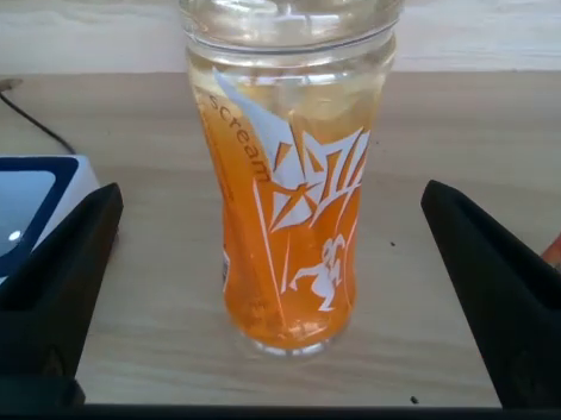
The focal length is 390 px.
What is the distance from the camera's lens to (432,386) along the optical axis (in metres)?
0.18

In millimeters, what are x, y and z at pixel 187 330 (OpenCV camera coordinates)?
(-50, 65, 207)

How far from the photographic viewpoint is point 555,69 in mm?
428

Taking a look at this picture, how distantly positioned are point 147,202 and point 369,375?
18.6cm

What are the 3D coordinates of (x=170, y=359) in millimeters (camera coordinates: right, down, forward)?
(-56, 77, 196)

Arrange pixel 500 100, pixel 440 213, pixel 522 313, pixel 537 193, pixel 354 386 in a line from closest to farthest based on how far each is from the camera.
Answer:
pixel 522 313
pixel 440 213
pixel 354 386
pixel 537 193
pixel 500 100

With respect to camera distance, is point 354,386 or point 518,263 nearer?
point 518,263

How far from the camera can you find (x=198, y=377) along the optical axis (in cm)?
18.9

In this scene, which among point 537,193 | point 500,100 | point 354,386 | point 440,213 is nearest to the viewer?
point 440,213

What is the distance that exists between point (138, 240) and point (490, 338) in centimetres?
21.6

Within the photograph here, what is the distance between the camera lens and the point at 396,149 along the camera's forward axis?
0.32 metres

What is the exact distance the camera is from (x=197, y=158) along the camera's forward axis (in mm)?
316

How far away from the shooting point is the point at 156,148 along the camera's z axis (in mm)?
328

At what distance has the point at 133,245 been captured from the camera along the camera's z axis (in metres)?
0.25

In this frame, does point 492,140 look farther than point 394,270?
Yes

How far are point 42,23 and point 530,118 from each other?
0.52m

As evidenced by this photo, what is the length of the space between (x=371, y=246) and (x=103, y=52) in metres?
0.40

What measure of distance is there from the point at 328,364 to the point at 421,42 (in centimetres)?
35.6

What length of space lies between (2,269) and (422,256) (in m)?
0.22

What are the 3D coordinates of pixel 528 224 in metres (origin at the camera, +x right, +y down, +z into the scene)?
(0.155, 0.009, 0.260)

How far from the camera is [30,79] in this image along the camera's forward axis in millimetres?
456

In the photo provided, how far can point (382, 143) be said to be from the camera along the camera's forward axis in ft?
1.07
